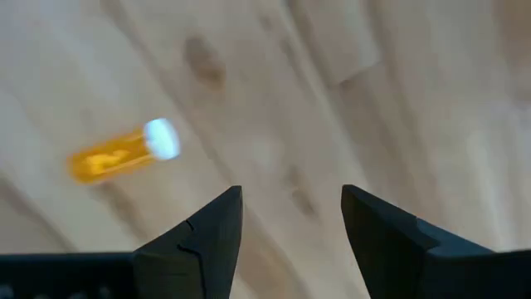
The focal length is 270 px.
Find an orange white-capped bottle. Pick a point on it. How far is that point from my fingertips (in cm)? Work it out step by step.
Where the fingertips would meet: pixel (297, 196), depth ≈ 10.9 cm
Orange white-capped bottle: pixel (150, 144), depth ≈ 17.5 cm
Ahead = object depth − fingertip depth = 17.5 − 10.9 = 6.6 cm
Right of the fingertips ≈ -9.0 cm
Down from the fingertips ≈ -2.2 cm
Distance = √(ahead² + right² + down²) = √(6.6² + (-9.0)² + (-2.2)²) = 11.4 cm
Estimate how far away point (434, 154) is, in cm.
21.2
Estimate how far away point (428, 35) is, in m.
0.18
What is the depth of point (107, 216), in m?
0.20
